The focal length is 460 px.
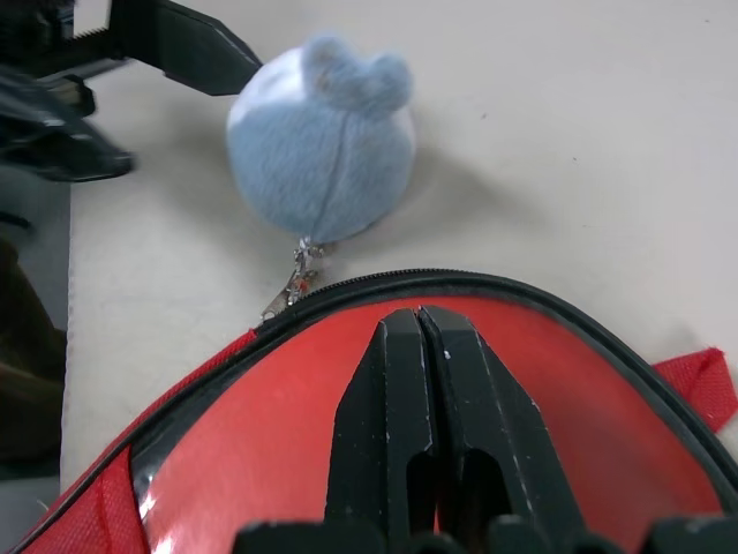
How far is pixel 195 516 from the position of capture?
12.5 centimetres

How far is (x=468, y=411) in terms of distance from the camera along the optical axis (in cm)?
6.5

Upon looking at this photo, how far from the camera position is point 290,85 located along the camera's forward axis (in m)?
0.150

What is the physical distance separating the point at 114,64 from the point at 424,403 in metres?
0.202

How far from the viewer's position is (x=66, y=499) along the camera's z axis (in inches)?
5.41

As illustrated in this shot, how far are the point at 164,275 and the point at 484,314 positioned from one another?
154 millimetres

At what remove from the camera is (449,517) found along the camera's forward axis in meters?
0.064

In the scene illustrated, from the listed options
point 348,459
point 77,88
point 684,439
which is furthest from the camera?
point 77,88

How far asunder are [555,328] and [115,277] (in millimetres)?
201

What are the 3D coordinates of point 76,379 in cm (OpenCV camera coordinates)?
(-12.4, 4.4, 19.5)

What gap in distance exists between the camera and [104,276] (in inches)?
8.88

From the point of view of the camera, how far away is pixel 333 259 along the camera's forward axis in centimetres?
20.1

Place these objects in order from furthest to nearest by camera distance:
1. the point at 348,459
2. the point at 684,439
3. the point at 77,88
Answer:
the point at 77,88
the point at 684,439
the point at 348,459

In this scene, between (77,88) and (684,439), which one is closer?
(684,439)

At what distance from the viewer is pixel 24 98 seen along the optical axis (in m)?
0.128

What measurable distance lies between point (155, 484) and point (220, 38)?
0.512ft

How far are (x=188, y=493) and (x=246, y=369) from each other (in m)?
0.038

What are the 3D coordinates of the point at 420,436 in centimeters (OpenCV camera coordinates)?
(0.8, 2.2, 6.2)

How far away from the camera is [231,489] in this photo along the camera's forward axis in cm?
12.8

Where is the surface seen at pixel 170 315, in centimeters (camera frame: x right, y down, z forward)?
(-8.8, 1.7, 20.6)

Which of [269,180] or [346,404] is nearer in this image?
[346,404]

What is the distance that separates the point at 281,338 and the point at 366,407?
89mm
